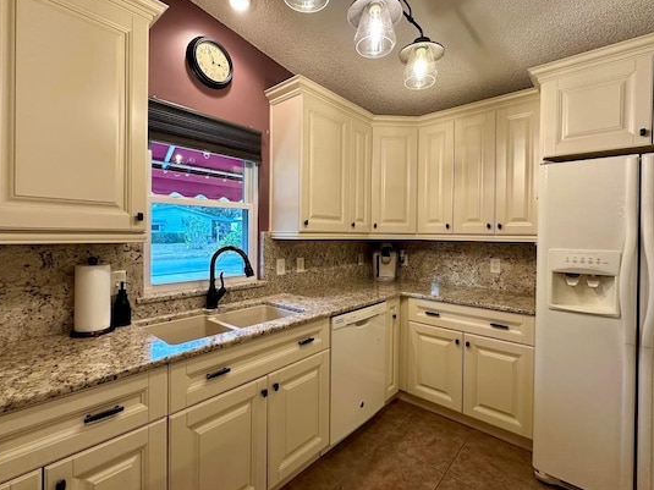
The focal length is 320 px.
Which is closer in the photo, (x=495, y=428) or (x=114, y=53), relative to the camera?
(x=114, y=53)

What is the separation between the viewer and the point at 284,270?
2.47 m

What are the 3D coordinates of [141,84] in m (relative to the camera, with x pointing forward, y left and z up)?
(1.39, 0.81, 0.70)

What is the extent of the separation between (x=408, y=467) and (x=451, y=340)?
0.84 m

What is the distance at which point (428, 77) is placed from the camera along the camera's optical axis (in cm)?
148

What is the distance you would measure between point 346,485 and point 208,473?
2.73 feet

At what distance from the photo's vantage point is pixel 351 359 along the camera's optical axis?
2092 mm

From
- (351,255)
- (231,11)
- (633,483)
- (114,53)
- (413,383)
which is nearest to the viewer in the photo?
(114,53)

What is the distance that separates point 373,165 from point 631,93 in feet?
5.23

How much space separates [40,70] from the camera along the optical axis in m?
1.12

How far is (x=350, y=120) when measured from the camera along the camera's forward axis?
2.52m

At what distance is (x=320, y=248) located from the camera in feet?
9.05

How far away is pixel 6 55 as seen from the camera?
1059mm

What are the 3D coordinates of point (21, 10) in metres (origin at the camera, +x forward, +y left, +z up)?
(1.08, 1.05, 0.81)

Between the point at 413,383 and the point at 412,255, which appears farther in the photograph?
the point at 412,255

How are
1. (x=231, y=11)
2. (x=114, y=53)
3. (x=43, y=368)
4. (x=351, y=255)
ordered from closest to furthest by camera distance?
(x=43, y=368) → (x=114, y=53) → (x=231, y=11) → (x=351, y=255)

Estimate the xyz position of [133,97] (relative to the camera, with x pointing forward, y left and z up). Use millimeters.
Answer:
(1366, 829, 636)

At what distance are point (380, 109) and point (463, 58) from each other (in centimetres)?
90

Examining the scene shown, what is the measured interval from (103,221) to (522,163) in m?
2.50

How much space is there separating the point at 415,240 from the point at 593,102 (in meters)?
1.52

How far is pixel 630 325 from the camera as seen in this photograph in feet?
5.04

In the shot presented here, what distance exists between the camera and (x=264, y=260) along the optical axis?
2347 mm

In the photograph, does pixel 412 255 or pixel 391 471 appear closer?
pixel 391 471
